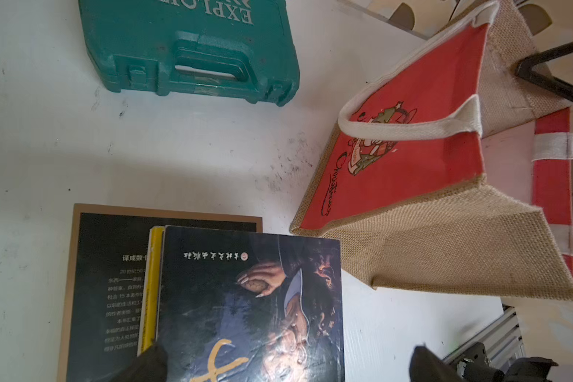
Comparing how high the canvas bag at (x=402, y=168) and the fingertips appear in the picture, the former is higher.
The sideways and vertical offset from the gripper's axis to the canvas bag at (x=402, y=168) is 10.5 centimetres right and 2.6 centimetres up.
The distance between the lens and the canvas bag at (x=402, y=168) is 22.6 centimetres.
